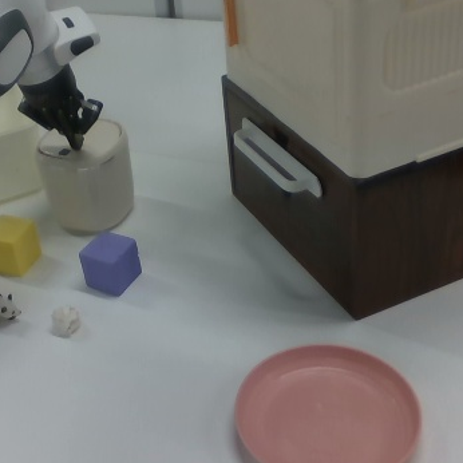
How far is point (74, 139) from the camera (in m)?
1.185
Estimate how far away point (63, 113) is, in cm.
111.6
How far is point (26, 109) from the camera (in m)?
1.154
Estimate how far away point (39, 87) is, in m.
1.054
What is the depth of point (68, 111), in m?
1.125
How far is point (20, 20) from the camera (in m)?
0.934
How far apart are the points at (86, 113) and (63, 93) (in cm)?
5.9
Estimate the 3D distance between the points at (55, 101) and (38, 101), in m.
0.023
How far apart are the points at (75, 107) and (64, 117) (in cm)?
2.6
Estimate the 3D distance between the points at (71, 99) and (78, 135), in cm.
9.1
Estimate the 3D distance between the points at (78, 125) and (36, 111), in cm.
6.3
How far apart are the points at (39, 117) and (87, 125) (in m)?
0.077
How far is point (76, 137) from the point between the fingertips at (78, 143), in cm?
2.9
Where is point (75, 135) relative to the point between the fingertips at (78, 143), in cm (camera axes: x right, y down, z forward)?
-0.1, -1.0, -3.0
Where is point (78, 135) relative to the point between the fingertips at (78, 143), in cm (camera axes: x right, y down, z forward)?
0.3, -1.0, -3.2
